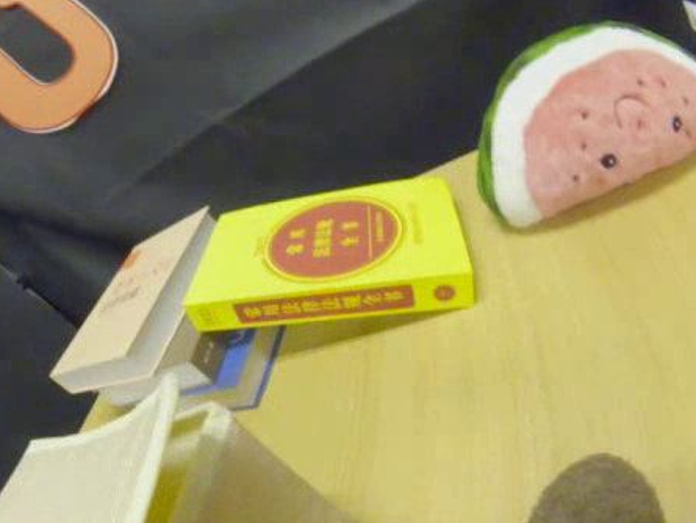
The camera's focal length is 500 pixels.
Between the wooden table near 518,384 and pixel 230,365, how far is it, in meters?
I'd say 0.28 m.
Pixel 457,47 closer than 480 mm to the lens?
No.
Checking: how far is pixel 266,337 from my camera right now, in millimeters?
That's 518 mm.
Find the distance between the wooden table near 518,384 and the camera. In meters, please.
Around 0.35 m.
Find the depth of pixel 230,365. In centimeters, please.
It's 48 cm away.
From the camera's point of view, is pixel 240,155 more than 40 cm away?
Yes.
